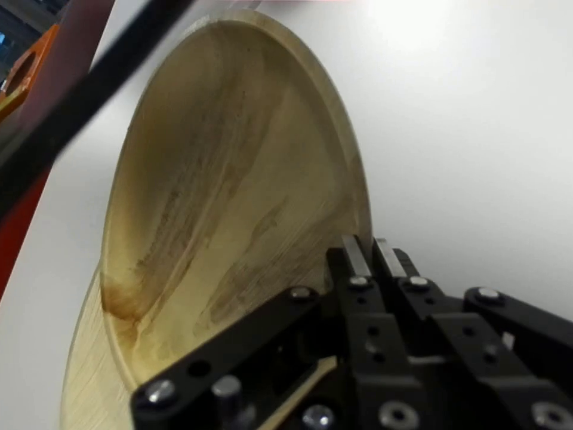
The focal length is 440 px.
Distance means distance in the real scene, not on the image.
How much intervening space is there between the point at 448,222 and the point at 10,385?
503 millimetres

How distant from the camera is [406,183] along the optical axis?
0.273m

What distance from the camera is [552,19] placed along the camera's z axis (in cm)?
25.3

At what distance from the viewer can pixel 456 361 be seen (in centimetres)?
9.2

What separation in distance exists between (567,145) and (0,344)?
625 mm

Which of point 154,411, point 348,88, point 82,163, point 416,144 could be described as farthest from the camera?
point 82,163

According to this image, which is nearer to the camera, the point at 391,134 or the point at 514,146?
the point at 514,146

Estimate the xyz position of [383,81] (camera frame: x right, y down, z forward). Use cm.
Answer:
(7.0, -9.7, 31.7)

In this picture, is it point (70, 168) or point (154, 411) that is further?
point (70, 168)

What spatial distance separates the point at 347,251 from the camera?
0.518ft

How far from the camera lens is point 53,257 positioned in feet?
1.798

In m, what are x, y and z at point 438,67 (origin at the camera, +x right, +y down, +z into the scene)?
(0.101, -0.098, 0.291)

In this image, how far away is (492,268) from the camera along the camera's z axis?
221 mm

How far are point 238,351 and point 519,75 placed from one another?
23.8cm

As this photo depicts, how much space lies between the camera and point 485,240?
22.9cm

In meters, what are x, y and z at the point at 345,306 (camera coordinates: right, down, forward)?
(0.016, 0.024, 0.116)

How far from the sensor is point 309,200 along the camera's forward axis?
21.5 centimetres

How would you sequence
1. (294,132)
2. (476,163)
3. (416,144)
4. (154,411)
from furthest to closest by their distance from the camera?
1. (416,144)
2. (476,163)
3. (294,132)
4. (154,411)

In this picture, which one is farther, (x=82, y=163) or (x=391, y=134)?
(x=82, y=163)

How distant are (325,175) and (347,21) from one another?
22.0cm

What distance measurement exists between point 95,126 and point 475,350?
0.641 meters

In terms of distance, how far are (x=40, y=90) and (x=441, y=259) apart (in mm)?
1051

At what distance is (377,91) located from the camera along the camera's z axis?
1.039 feet
